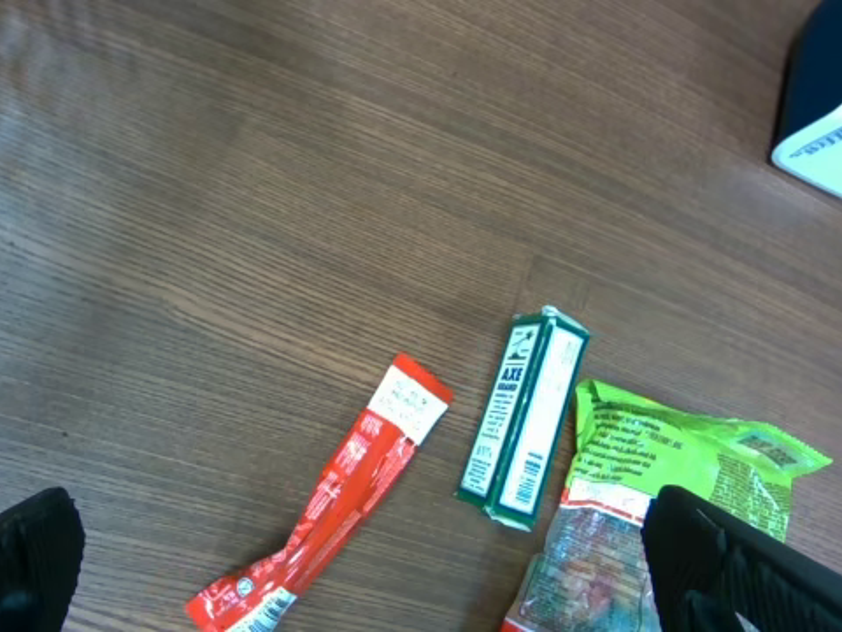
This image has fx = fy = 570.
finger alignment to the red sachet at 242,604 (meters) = 0.051 to the left, 0.139 down
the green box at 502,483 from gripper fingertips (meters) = 0.169
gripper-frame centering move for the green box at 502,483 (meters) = 0.060 to the right, 0.102 down
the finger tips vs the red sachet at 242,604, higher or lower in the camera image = higher
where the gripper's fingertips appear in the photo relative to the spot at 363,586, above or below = above
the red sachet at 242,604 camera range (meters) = 0.237
